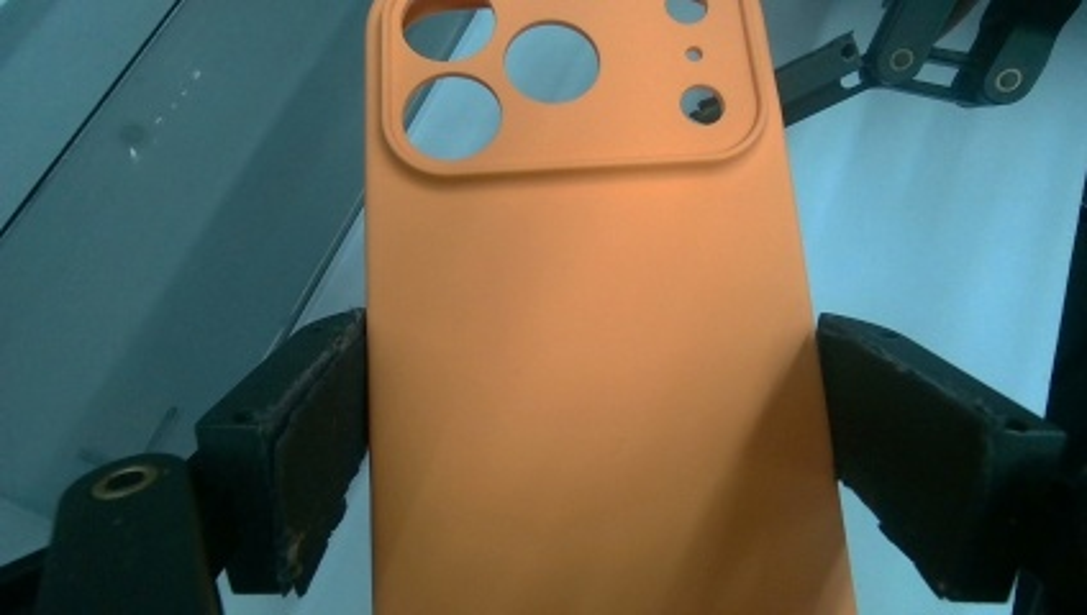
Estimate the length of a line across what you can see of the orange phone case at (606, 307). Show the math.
True span ~ 7.1 cm
Edge pixels: (370, 307), (808, 307)
Span in the image = 808 - 370 = 438 px
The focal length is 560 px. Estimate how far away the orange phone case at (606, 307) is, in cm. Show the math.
Depth = focal length * true span / span in the image = 560 * 7.1 / 438 = 9.1 cm
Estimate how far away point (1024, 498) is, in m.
0.062
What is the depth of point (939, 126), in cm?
20.7
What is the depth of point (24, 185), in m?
0.180
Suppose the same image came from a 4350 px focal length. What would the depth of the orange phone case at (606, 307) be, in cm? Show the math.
Depth = focal length * true span / span in the image = 4350 * 7.1 / 438 = 70.5 cm
